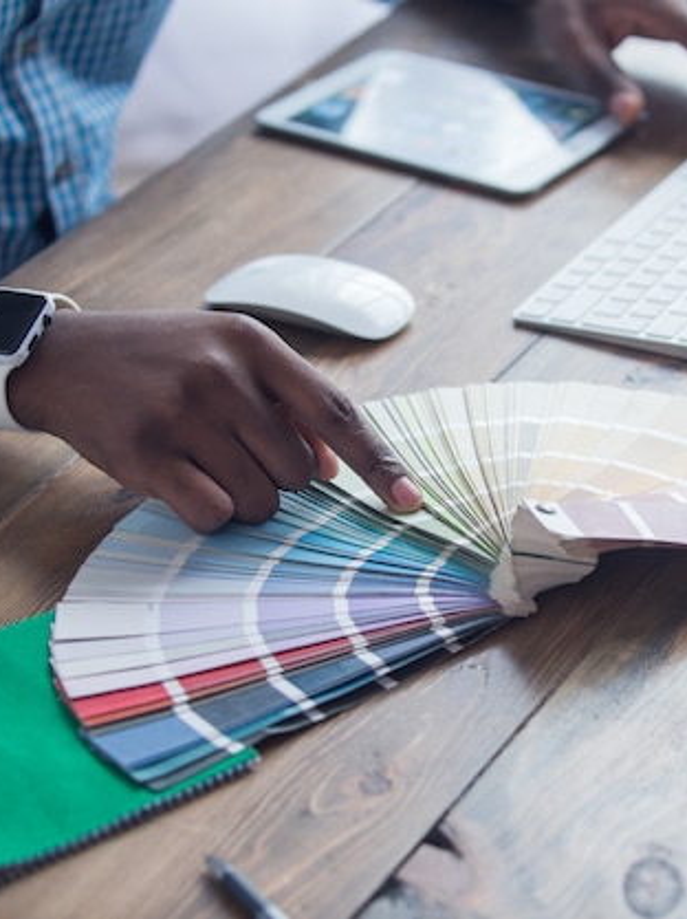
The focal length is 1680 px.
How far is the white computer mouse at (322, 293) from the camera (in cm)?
123.0
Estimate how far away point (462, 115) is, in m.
1.501
